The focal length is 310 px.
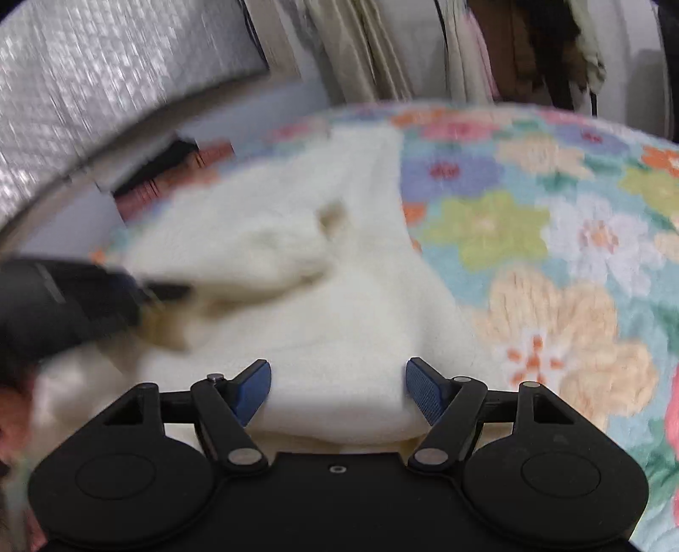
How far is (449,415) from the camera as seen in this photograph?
0.073 m

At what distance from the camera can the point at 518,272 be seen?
0.689ft

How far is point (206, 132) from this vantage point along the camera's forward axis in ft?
3.535

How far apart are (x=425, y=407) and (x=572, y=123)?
0.639 metres

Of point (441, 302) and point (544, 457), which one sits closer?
point (544, 457)

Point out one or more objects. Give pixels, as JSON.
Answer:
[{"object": "quilted silver window cover", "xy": [106, 85]}]

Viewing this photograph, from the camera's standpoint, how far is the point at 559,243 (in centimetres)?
21.6

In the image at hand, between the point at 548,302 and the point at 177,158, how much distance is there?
100.1cm

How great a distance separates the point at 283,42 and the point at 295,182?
1212mm

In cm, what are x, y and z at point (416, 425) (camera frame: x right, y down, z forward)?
(3.4, 5.5, 12.3)

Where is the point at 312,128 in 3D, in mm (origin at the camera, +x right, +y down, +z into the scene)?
(-65, -462, 794)

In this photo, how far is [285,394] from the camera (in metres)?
0.130

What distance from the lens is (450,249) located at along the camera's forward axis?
0.828ft

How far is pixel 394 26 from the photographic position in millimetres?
1065

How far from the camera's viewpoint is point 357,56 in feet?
3.375

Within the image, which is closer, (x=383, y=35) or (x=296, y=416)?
(x=296, y=416)

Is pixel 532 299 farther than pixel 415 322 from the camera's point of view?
Yes

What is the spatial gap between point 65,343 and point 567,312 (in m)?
0.278
